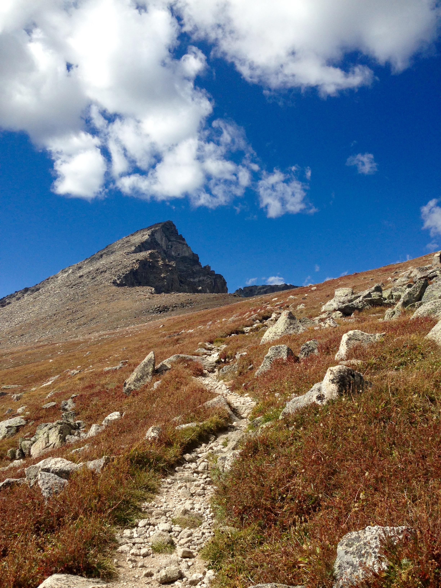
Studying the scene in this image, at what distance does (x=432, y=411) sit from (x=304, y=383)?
4387 mm

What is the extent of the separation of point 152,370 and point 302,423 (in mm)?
13015

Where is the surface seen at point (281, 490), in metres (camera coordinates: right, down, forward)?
(1.17, 3.77, 5.83)

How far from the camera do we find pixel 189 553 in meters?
5.59

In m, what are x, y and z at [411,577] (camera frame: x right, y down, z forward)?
(1.99, 2.95, 3.17)

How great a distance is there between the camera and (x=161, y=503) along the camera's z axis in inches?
282

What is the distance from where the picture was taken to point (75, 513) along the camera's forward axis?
20.0ft

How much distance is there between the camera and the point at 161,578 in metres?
5.02

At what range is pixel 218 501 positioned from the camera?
22.7ft

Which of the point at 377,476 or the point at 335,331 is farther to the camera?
the point at 335,331

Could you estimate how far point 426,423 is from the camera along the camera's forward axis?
6.02 meters

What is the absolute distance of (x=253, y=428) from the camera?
9.59 m

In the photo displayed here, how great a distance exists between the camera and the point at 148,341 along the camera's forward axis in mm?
42344

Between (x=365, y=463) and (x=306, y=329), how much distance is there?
47.8ft

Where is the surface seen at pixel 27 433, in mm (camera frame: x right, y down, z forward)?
(-12433, 9007, 19578)

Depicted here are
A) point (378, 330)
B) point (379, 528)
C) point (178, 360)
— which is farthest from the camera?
point (178, 360)

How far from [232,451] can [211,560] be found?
2.77 m

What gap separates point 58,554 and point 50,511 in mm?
1282

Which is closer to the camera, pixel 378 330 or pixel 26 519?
pixel 26 519

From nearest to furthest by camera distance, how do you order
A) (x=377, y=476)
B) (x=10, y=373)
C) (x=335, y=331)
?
(x=377, y=476) < (x=335, y=331) < (x=10, y=373)

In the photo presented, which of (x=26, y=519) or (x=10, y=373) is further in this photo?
(x=10, y=373)

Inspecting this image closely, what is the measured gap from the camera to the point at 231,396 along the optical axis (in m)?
14.1

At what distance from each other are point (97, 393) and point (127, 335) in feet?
144
